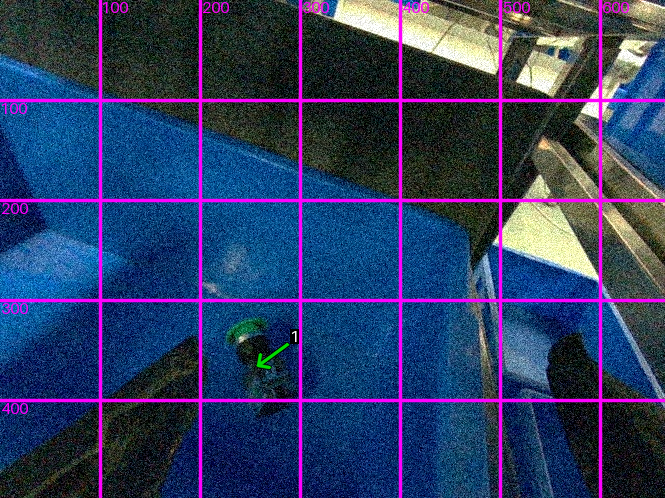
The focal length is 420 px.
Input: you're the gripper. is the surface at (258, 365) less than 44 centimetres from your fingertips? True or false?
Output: true
